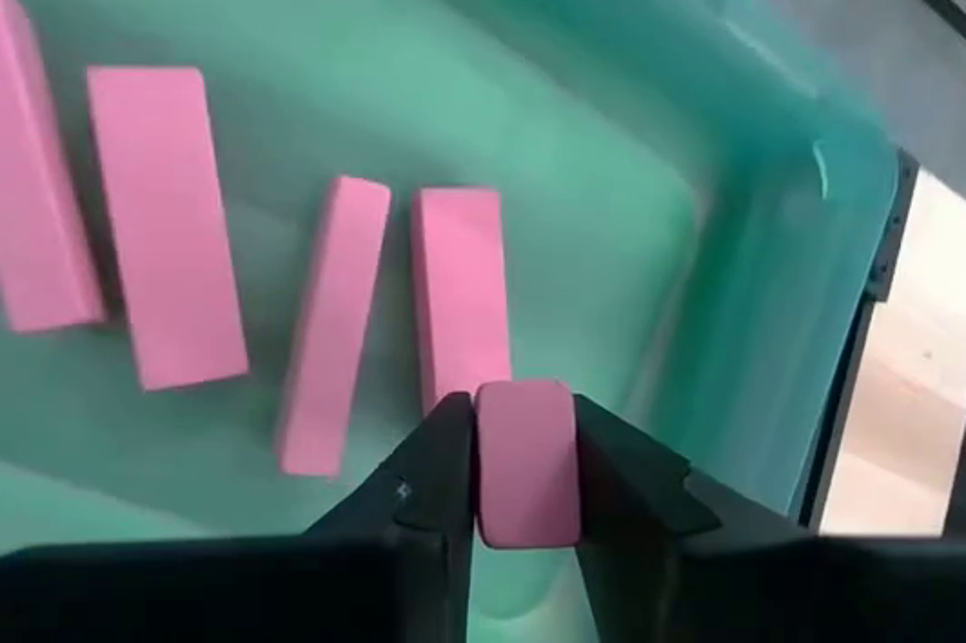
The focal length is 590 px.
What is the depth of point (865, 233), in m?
0.18
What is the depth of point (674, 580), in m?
0.06
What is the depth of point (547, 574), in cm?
20.3
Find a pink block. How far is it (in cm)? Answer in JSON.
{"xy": [523, 465], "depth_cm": 9.0}
